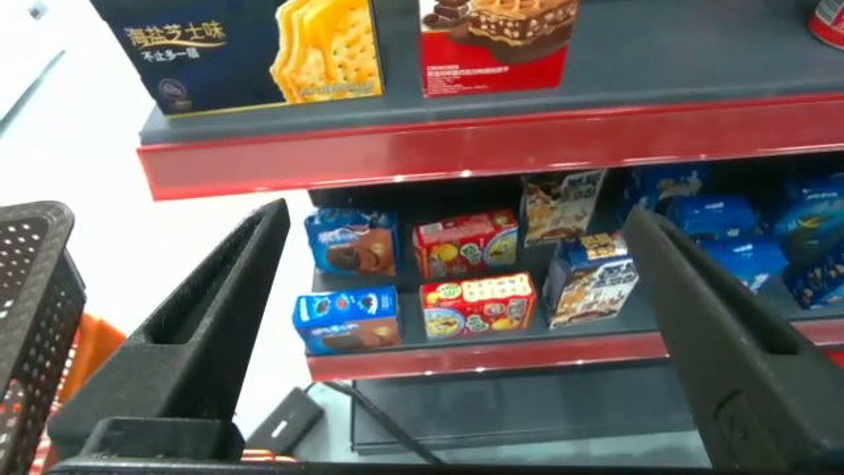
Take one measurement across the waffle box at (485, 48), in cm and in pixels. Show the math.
Physical size ≈ 9.4 cm
Endpoints: (421, 48), (567, 48)
Size in pixels = 567 − 421 = 146 px
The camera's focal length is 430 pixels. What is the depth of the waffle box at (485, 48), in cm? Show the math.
Distance from the camera = focal length × physical size / size in pixels = 430 × 9.4 / 146 = 27.7 cm
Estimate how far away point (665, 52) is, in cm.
31.8
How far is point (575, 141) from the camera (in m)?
0.296
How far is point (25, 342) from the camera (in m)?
0.281
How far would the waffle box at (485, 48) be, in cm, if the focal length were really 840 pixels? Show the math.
Distance from the camera = focal length × physical size / size in pixels = 840 × 9.4 / 146 = 54.1 cm
